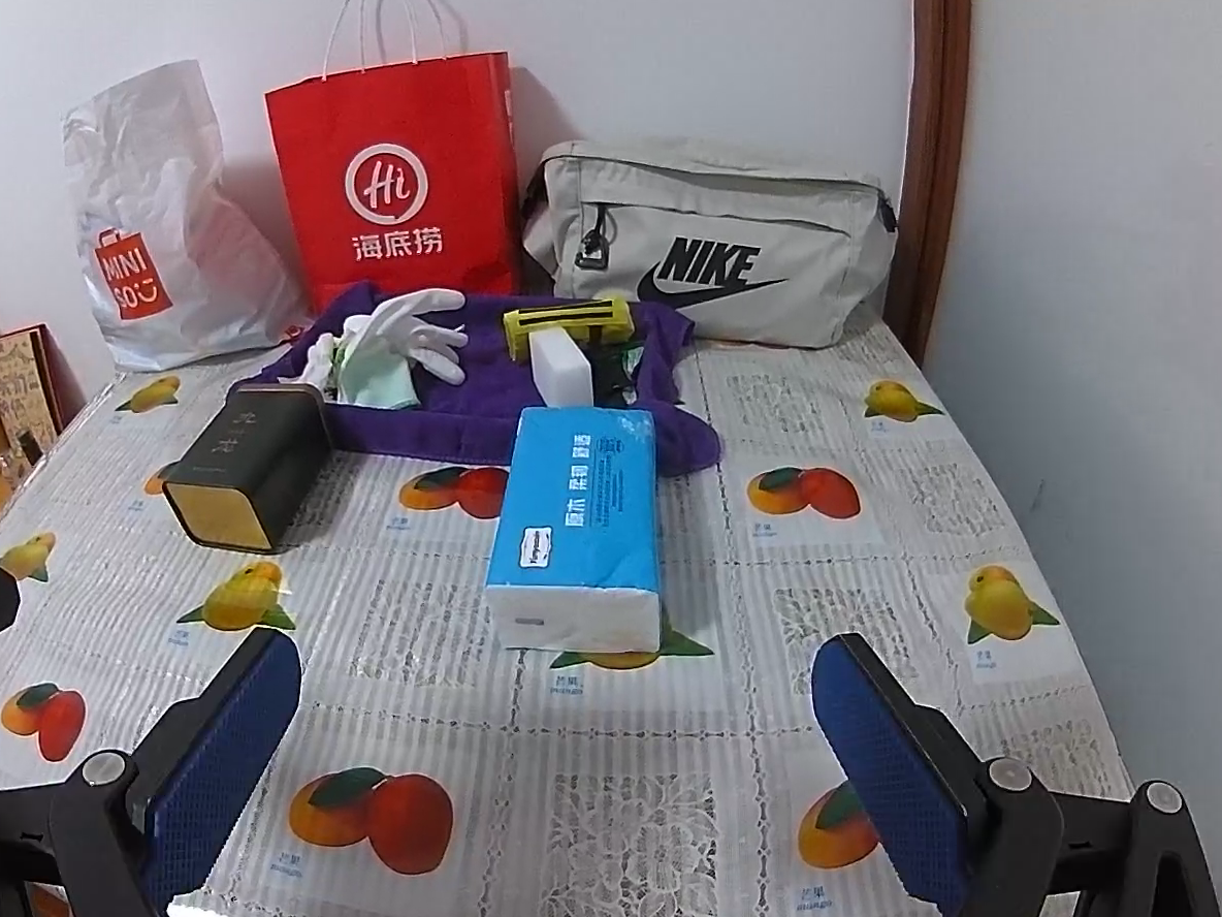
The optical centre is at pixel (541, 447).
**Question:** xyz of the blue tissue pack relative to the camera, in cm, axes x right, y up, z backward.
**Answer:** (0.9, -4.7, -32.5)

